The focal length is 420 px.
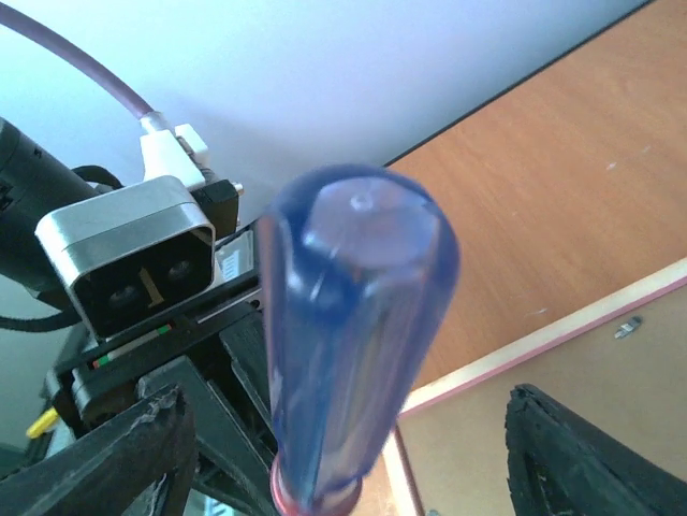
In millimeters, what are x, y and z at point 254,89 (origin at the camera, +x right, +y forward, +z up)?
(-133, 629, 249)

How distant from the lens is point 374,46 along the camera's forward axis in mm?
614

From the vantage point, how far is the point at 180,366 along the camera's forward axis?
0.150 metres

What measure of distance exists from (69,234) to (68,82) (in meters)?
0.581

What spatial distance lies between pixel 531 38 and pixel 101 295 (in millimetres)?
717

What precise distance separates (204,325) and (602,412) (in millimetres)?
305

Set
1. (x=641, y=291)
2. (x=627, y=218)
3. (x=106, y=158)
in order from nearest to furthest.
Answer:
(x=641, y=291) < (x=627, y=218) < (x=106, y=158)

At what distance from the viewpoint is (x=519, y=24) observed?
623mm

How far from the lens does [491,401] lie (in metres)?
0.366

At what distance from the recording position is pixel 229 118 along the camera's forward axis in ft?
2.141

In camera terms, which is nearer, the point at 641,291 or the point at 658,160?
the point at 641,291

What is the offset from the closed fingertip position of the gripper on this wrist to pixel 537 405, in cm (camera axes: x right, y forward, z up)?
(3.6, -1.6, 0.4)

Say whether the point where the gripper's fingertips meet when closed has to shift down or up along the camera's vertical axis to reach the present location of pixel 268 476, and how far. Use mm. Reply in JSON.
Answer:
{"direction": "down", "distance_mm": 38}

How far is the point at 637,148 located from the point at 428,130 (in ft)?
1.114

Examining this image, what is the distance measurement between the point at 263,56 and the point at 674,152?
515 millimetres

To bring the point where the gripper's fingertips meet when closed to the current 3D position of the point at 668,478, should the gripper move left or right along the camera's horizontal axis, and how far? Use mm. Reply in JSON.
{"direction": "right", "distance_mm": 42}

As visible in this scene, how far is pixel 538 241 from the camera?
17.08 inches

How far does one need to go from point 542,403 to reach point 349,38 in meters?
0.625

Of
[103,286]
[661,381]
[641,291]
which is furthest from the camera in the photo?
[641,291]

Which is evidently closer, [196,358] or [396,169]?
[196,358]

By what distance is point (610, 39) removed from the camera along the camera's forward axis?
557 mm

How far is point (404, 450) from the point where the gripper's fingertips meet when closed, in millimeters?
325

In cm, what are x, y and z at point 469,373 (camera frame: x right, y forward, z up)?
(11.7, 38.7, -10.8)

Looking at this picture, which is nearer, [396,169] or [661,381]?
[661,381]

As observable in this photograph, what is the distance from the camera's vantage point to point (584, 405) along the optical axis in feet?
1.062

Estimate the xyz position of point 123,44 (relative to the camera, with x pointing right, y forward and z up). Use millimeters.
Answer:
(-296, 562, 285)

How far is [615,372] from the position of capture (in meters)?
0.326
